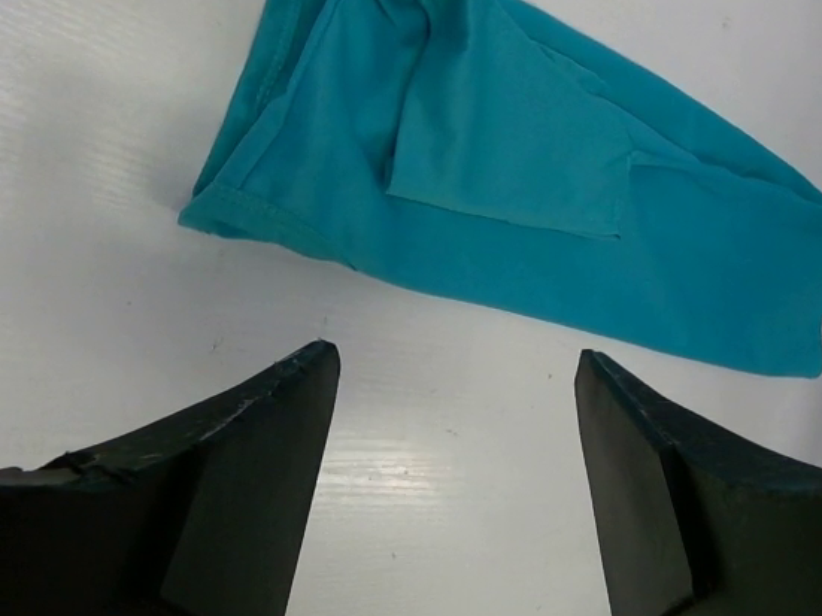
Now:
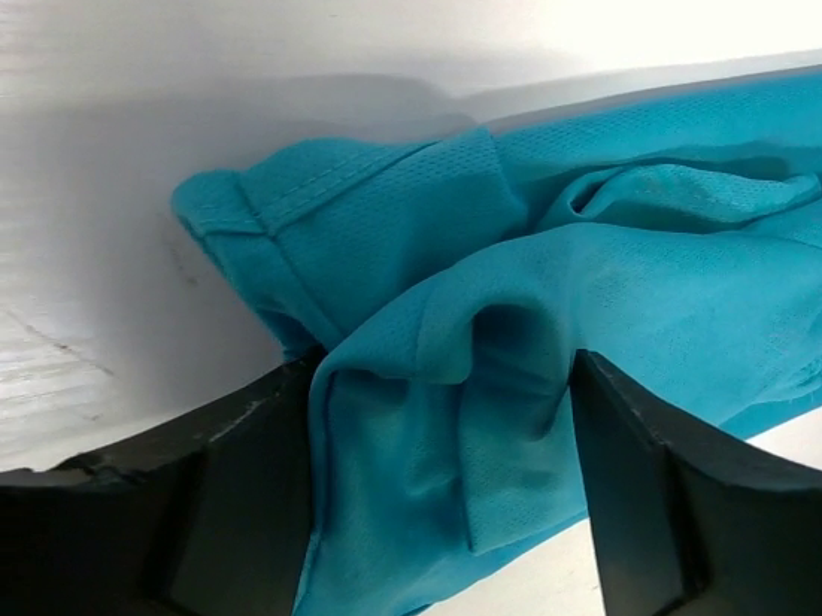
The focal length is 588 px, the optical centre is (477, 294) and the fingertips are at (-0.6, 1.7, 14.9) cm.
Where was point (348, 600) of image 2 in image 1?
[296, 160]
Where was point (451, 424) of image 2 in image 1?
[402, 91]
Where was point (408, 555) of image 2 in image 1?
[348, 175]
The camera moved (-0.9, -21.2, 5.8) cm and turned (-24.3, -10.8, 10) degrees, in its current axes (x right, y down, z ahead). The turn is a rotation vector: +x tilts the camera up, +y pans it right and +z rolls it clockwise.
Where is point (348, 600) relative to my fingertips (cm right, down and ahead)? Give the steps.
In image 1: (296, 160)
Lens distortion: small
With the camera's turn undone = (296, 160) rotated by (24.3, 10.8, -10) degrees = (342, -102)
Disparity in y = -102 - 600 = -702 px
Pixels from centre = -102 - 294 = -396 px
Depth = (focal length * move down - pixels from centre * move ahead) / disparity = (588 * (-21.2) - (-396) * 5.8) / (-702) = (-12465.6 - (-2296.8)) / (-702) = -10168.8 / (-702) = 14.5 cm
Right of the camera = (x - centre x) * depth / focal length = (348 - 477) * 14.5 / 588 = -3.2 cm
Down from the camera = (y - centre y) * depth / focal length = (600 - 294) * 14.5 / 588 = 7.5 cm
Offset = (right, down, depth) - fingertips = (-3.2, 7.5, 14.5) - (-0.6, 1.7, 14.9) = (-2.6, 5.8, -0.4) cm
Between the fingers? no
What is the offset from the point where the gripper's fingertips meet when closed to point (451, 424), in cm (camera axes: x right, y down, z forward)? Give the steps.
In image 1: (402, 91)
Lens distortion: small
With the camera's turn undone = (402, 91) rotated by (24.3, 10.8, -10) degrees = (440, -241)
Disparity in y = -241 - 424 = -665 px
Pixels from centre = -241 - 294 = -535 px
Depth = (focal length * move down - pixels from centre * move ahead) / disparity = (588 * (-21.2) - (-535) * 5.8) / (-665) = (-12465.6 - (-3103)) / (-665) = -9362.6 / (-665) = 14.1 cm
Right of the camera = (x - centre x) * depth / focal length = (451 - 477) * 14.1 / 588 = -0.6 cm
Down from the camera = (y - centre y) * depth / focal length = (424 - 294) * 14.1 / 588 = 3.1 cm
Offset = (right, down, depth) - fingertips = (-0.6, 3.1, 14.1) - (-0.6, 1.7, 14.9) = (0.0, 1.4, -0.8) cm
Between the fingers? yes
